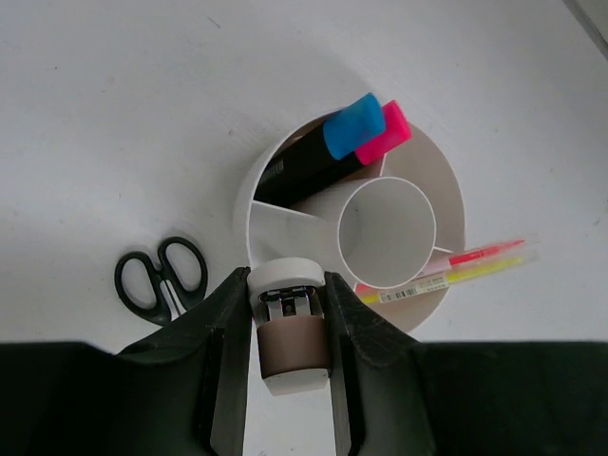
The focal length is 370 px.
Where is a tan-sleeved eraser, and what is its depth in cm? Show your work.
Location: (292, 342)
Edges: (288, 317), (296, 370)
Apparent size = √((296 − 288)² + (370 − 317)²) = 54 px
Actual size ≈ 1.5 cm
Distance from the camera = focal length × actual size ÷ apparent size = 370 × 1.5 ÷ 54 = 10.3 cm
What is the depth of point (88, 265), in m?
0.262
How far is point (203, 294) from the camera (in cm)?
28.4
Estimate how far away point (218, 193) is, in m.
0.287
